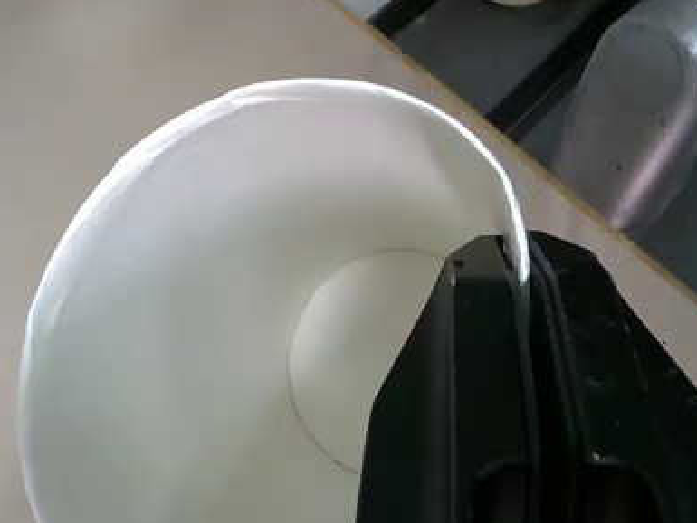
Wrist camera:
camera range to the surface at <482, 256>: 3 in.
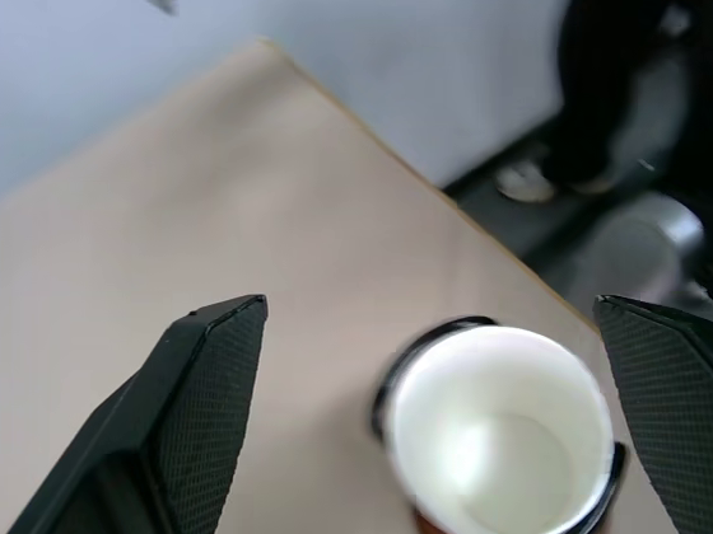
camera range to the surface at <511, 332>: 8 in.
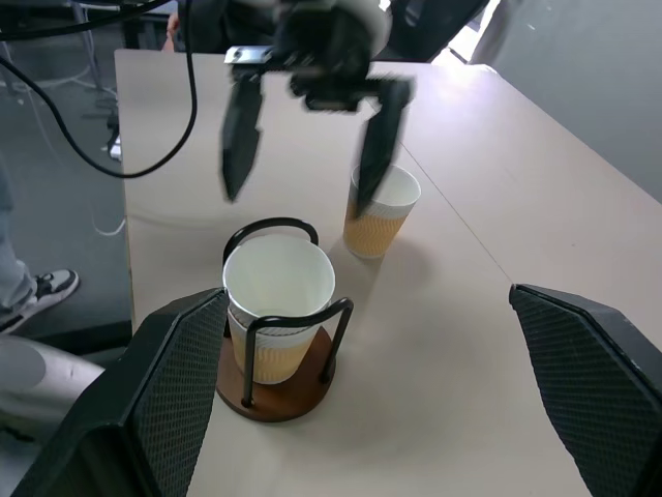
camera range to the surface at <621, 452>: 3 in.
